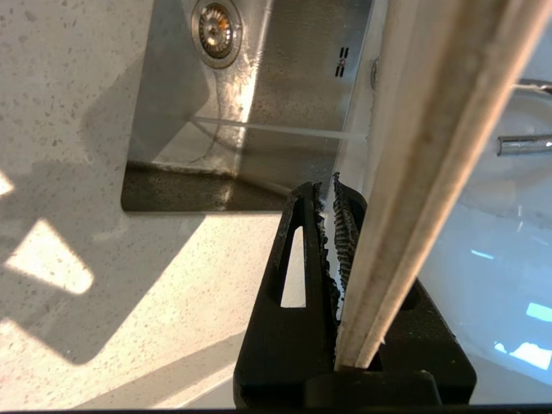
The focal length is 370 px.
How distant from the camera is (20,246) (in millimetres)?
233

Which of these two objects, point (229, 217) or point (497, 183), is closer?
point (229, 217)

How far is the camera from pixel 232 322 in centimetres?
42.8

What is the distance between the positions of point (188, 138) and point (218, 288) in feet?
1.02

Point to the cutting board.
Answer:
(429,173)

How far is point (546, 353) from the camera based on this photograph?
0.54m

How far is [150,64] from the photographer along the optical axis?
1.727ft

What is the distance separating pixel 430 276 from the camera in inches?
24.39

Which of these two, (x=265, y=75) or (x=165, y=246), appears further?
(x=265, y=75)

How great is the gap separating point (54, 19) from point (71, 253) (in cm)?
14.8

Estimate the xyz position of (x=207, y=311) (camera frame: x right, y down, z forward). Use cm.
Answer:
(-7.2, 10.9, 38.9)

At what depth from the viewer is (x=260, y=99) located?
27.13 inches

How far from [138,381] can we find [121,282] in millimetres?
97

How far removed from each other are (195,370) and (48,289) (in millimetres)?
183

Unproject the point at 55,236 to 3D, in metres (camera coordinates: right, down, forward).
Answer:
(-0.146, 0.020, 0.250)

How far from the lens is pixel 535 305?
0.54 meters

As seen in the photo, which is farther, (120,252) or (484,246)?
(484,246)

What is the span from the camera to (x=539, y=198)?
54.6cm
